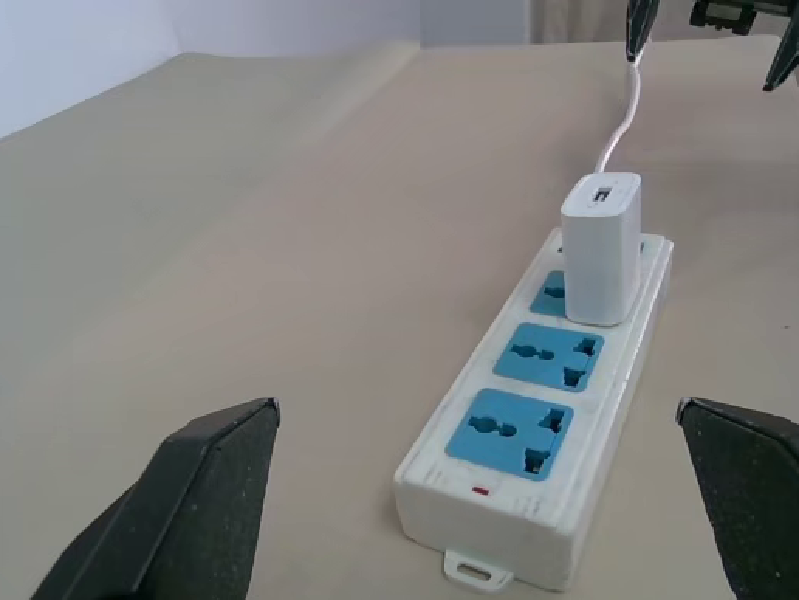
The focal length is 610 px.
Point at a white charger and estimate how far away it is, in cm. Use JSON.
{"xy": [600, 213], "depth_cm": 21.6}
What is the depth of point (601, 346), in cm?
23.1
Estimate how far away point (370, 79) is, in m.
0.695
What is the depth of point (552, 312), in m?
0.253
